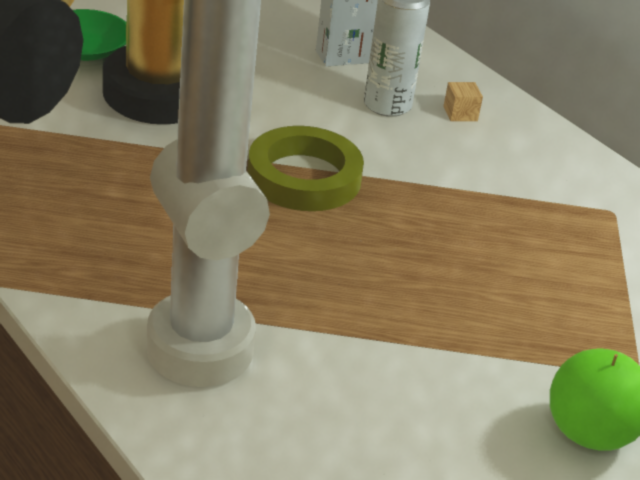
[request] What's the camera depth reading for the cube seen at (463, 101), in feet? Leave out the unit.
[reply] 4.3
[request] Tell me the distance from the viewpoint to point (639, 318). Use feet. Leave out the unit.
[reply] 3.6
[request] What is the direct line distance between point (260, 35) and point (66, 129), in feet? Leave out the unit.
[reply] 1.0
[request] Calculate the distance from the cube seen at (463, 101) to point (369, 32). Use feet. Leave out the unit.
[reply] 0.5
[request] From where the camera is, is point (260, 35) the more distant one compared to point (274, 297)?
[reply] yes
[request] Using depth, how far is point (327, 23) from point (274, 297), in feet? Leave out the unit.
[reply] 1.4
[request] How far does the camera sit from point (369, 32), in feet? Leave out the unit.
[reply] 4.6
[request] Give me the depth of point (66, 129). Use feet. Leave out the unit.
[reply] 4.1
